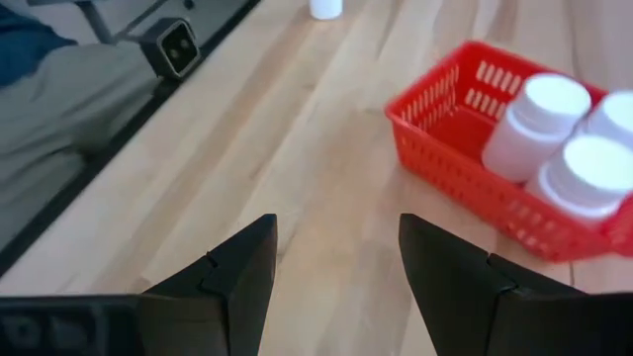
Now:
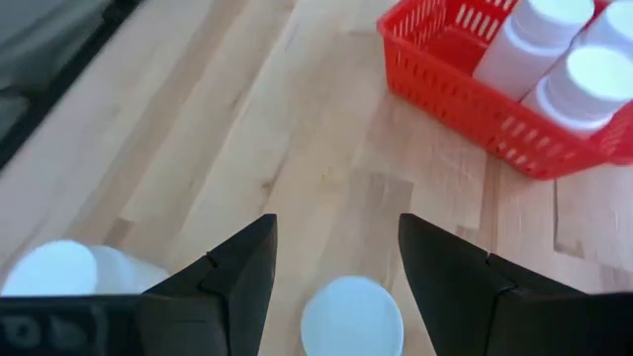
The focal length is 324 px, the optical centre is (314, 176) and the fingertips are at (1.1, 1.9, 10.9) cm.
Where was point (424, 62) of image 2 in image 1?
[429, 145]
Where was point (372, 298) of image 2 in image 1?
out of view
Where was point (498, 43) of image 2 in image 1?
[501, 127]
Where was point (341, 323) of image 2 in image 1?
out of view
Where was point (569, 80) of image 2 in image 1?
[566, 169]
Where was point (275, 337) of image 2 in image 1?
out of view
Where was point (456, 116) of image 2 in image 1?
[463, 194]
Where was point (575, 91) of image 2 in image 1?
[572, 179]
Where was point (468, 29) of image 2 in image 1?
[478, 109]
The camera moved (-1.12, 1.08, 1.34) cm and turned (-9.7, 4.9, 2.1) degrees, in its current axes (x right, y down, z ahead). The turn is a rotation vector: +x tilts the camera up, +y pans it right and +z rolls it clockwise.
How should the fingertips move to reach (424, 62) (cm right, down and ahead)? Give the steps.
In image 1: (429, 145)
Lens distortion: small
With the camera's turn undone = (429, 145) rotated by (9.7, -4.9, -2.1) degrees = (399, 86)
Disparity in x = 399 − 424 = -25 px
Pixels from centre = 399 − 314 = 85 px
Depth = (focal length × move right − pixels from centre × move ahead) ÷ disparity = (324 × (-1.12) − 85 × 1.34) ÷ (-25) = (-362.88 − 113.9) ÷ (-25) = -476.78 ÷ (-25) = 19.1 cm
Right of the camera = (x − centre x) × depth ÷ focal length = (424 − 314) × 19.1 ÷ 324 = 6.5 cm
Down from the camera = (y − centre y) × depth ÷ focal length = (62 − 176) × 19.1 ÷ 324 = -6.7 cm
From the fingertips = (right, down, depth) − fingertips = (6.5, -6.7, 19.1) − (1.1, 1.9, 10.9) = (5.4, -8.6, 8.2) cm
Between the fingers? no
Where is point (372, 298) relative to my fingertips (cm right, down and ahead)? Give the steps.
In image 1: out of view, so can't triangulate
Depth ≈ 13.5 cm
Right of the camera = (x − centre x) × depth ÷ focal length = (372 − 314) × 13.5 ÷ 324 = 2.4 cm
Down from the camera = (y − centre y) × depth ÷ focal length = (298 − 176) × 13.5 ÷ 324 = 5.1 cm
From the fingertips = (right, down, depth) − fingertips = (2.4, 5.1, 13.5) − (1.1, 1.9, 10.9) = (1.3, 3.2, 2.6) cm
Between the fingers? no
